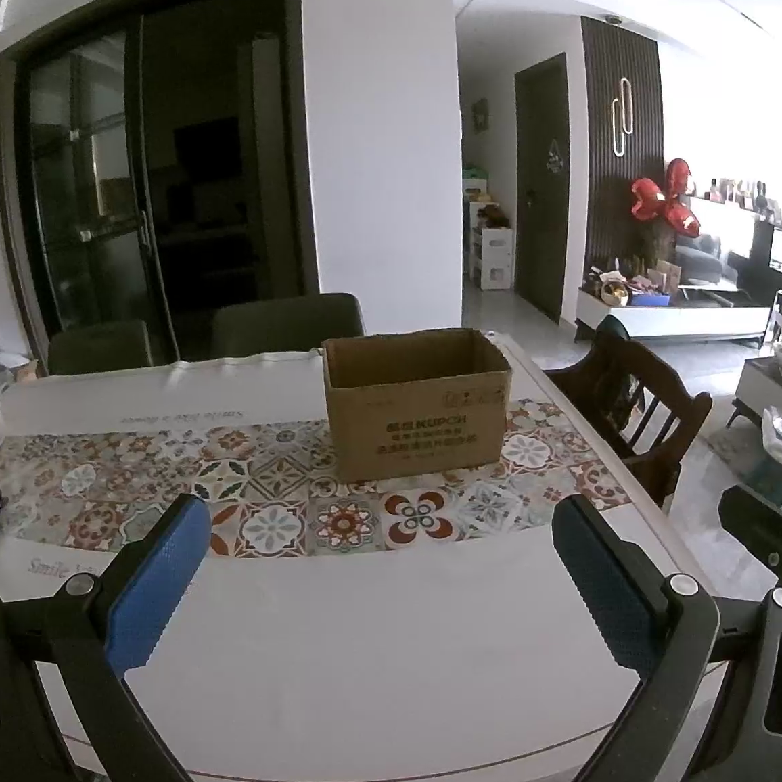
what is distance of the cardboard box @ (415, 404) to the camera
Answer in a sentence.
The cardboard box @ (415, 404) lies at roughly 49.4 centimeters from the camera.
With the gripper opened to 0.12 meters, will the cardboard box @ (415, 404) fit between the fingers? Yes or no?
No
